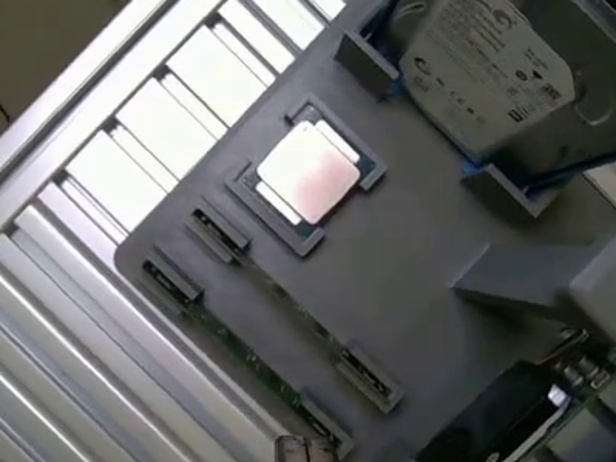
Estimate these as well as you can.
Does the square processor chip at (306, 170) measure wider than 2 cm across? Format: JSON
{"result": true}

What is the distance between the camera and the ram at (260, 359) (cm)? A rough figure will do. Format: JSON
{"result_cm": 33}

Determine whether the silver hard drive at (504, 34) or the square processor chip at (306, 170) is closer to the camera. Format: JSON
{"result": "silver hard drive"}

